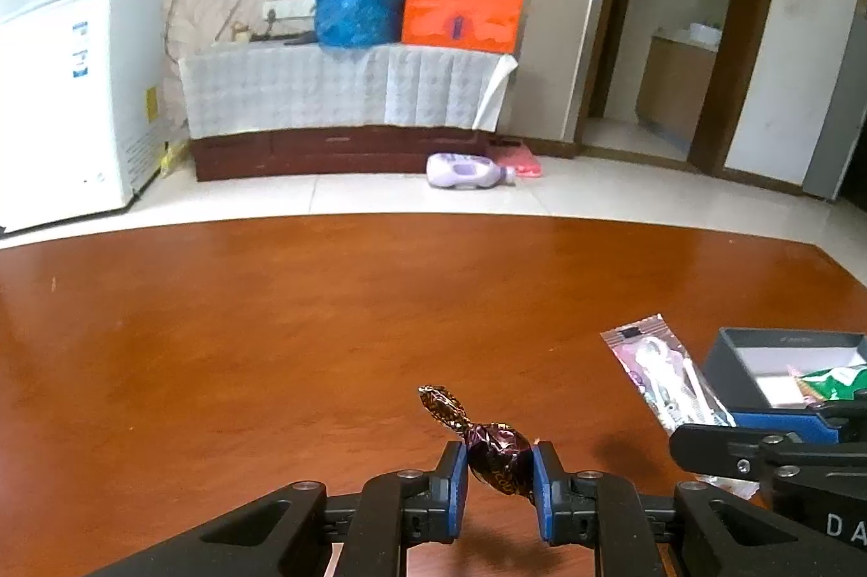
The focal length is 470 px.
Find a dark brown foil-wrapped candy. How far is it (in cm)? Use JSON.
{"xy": [493, 456], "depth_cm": 14.0}
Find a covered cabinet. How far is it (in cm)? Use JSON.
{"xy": [340, 89], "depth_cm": 159.7}
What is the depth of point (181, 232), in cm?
39.8
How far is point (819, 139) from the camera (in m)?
2.693
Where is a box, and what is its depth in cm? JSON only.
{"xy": [792, 344], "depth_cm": 32.9}
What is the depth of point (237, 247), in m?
0.387
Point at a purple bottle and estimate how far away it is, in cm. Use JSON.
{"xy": [467, 170], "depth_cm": 182.3}
